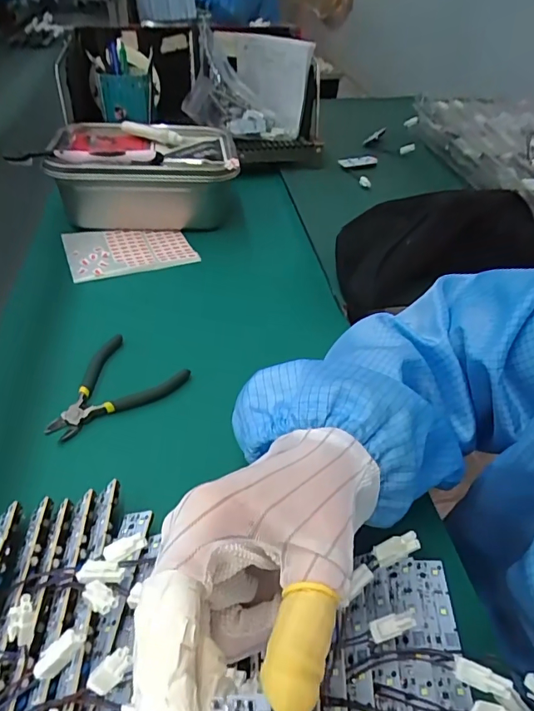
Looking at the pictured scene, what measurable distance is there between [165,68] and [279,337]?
585 millimetres

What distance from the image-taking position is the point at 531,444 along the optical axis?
0.282m

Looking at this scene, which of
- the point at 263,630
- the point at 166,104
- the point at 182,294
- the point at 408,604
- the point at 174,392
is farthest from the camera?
the point at 166,104

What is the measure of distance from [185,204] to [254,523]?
0.518m

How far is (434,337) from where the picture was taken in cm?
35.2

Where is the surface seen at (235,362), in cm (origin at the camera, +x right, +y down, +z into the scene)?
(-4.2, 1.0, 62.0)

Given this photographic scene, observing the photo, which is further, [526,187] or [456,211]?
[526,187]

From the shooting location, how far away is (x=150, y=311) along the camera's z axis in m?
0.581

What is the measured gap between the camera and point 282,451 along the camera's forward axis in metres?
0.208

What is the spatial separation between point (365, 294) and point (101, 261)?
322 millimetres

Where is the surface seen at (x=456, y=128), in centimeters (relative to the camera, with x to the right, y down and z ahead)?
(33.3, -40.1, 84.7)

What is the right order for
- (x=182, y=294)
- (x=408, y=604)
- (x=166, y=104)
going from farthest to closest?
(x=166, y=104) → (x=182, y=294) → (x=408, y=604)

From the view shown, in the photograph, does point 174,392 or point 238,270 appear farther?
point 238,270

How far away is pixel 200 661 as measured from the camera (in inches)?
5.82

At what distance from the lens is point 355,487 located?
0.199 metres

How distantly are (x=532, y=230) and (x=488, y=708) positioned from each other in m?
0.515

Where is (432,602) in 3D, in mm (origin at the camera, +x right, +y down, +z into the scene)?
(102, 153, 286)

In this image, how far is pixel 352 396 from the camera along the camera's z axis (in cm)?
24.2

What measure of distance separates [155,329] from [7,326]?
0.558 feet

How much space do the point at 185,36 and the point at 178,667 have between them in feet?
3.246

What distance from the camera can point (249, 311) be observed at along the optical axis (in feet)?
2.023

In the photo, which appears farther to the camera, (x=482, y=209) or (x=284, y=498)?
(x=482, y=209)

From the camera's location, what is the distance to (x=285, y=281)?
624mm
